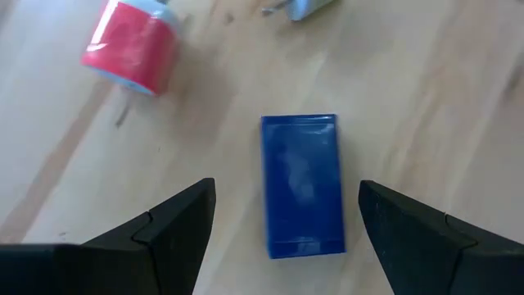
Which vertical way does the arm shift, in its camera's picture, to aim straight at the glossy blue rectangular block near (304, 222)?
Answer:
Go down.
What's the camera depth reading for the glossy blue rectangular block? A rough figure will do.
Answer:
It's roughly 0.11 m from the lens.
